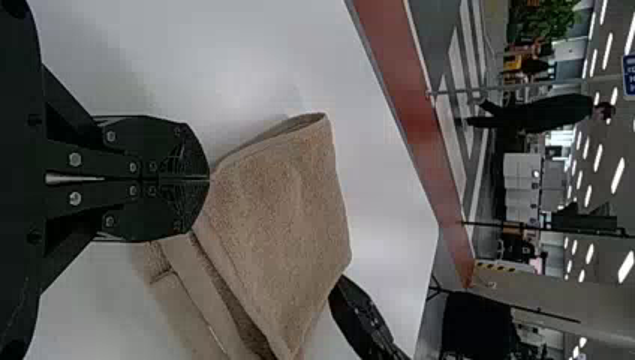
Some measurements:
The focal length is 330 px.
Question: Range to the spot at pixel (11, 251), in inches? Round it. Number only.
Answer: 4

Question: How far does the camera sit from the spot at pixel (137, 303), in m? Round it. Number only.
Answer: 0.21

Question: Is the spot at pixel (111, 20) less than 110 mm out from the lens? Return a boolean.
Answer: False

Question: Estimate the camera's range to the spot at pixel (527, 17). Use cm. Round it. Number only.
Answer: 770

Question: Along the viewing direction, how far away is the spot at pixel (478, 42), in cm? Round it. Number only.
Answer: 548

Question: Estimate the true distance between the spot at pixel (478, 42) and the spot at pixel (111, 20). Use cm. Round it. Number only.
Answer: 641

